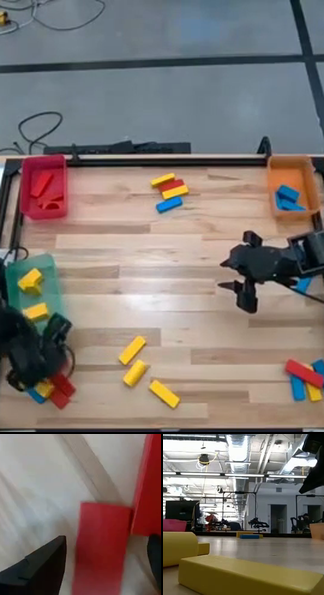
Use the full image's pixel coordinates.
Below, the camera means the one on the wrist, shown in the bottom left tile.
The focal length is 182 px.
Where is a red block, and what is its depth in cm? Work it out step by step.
Position in the image: (99, 550)
Edge pixels: (75, 550), (124, 555)
Size in the image = sqrt((124 - 75)^2 + (555 - 550)^2) = 49 px
Real size ≈ 2.7 cm
Depth = focal length * real size / size in the image = 182 * 2.7 / 49 = 10.0 cm
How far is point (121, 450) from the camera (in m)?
0.108
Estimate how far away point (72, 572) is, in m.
0.115
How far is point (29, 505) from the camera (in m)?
0.113
